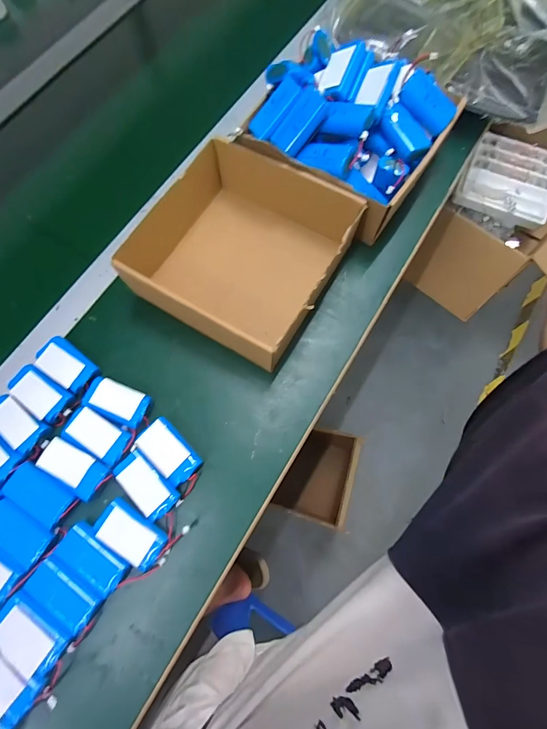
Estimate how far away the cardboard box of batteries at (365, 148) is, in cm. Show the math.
Edge pixels: (266, 69), (421, 177)
Physical span ≈ 23.7 cm
Span in the image = √((421 − 266)² + (177 − 69)²) = 189 px
Focal length ≈ 340 px
Depth = focal length × physical span / span in the image = 340 × 23.7 / 189 = 42.6 cm
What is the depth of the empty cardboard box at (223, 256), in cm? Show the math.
Edge pixels: (155, 203), (317, 300)
Physical span ≈ 21.8 cm
Span in the image = √((317 − 155)² + (300 − 203)²) = 189 px
Depth = focal length × physical span / span in the image = 340 × 21.8 / 189 = 39.2 cm
